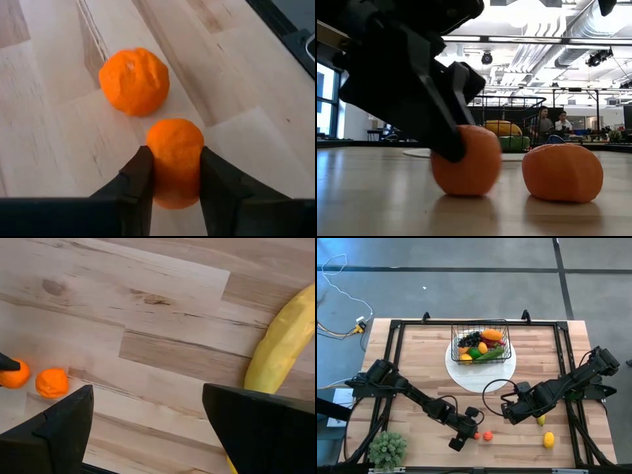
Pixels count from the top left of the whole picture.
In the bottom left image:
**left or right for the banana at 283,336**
right

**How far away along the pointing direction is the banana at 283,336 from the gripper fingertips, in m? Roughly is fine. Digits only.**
0.12

